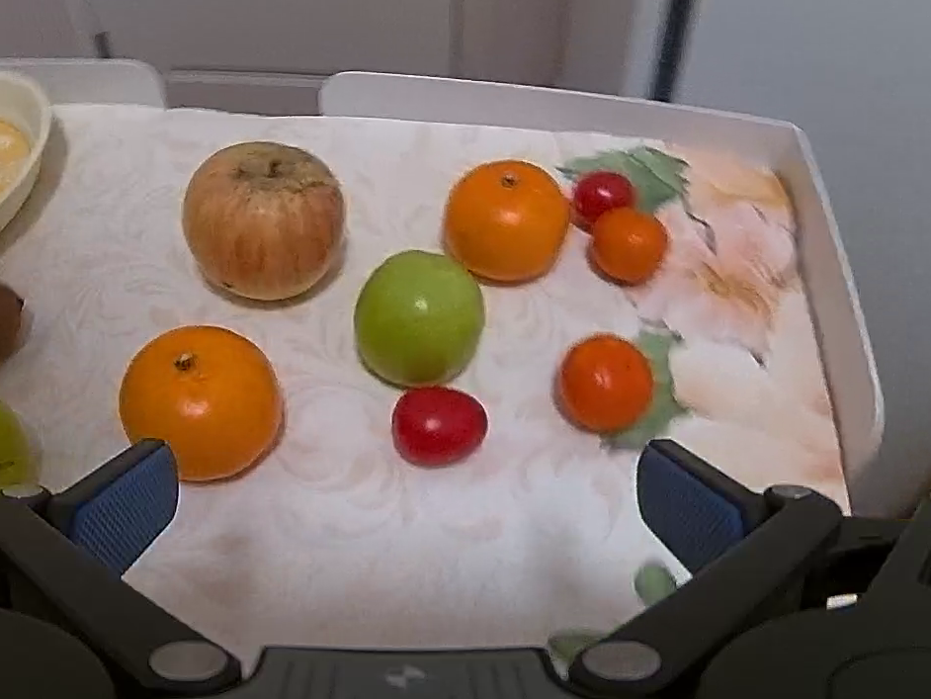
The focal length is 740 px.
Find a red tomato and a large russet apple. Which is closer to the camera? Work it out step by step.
Red tomato: pixel (439, 425), depth ≈ 27.2 cm
Large russet apple: pixel (263, 207), depth ≈ 30.0 cm
Compare the depths: 27.2 < 30.0
Closer: red tomato
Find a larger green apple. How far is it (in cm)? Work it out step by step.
Position in the image: (422, 309)
Opposite edges: (355, 318), (483, 318)
Apparent size = 483 − 355 = 128 px
Real size ≈ 5.1 cm
Distance from the camera = focal length × real size ÷ apparent size = 740 × 5.1 ÷ 128 = 29.5 cm
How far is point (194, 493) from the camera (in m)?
0.275
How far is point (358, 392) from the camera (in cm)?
30.8
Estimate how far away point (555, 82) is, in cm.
138.4
